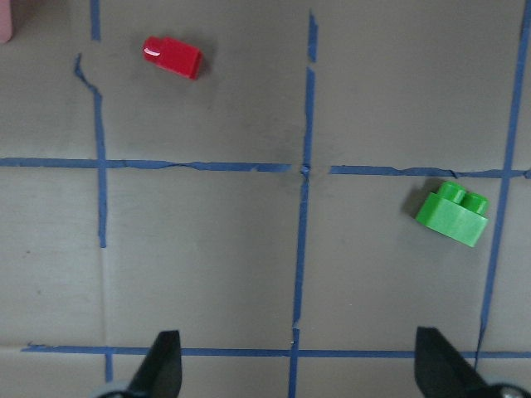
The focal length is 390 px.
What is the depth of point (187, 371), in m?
0.50
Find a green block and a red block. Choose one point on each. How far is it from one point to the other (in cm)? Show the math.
Green block: pixel (454, 211), depth ≈ 43.1 cm
Red block: pixel (174, 55), depth ≈ 39.5 cm
Difference in the image plane ≈ 34.4 cm
Depth difference = 43.1 − 39.5 = 3.6 cm
Straight-line distance = √(difference in the image plane² + depth difference²) = √(34.4² + 3.6²) = 34.6 cm
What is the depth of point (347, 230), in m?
0.47
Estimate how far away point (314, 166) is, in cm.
45.1
